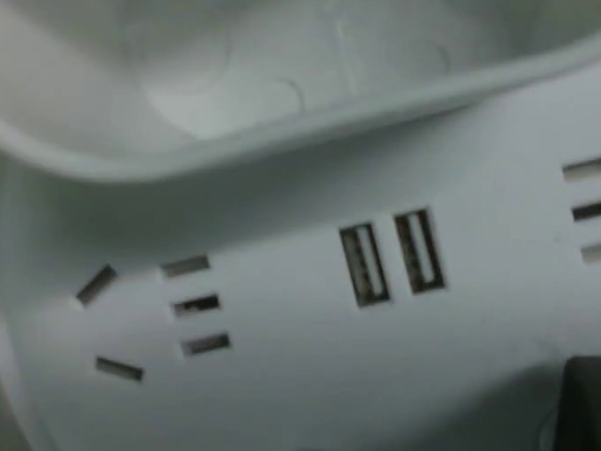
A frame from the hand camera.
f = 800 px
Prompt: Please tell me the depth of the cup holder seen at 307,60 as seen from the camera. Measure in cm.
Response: The depth is 12.2cm.

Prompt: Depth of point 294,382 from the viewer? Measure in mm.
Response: Somewhere near 123mm.

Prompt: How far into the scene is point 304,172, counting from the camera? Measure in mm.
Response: I'd say 119mm.

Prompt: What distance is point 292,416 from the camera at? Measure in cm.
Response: About 12.4cm.

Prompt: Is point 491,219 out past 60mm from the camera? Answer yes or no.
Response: Yes.

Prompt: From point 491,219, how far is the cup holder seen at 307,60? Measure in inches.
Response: Looks like 1.4in.

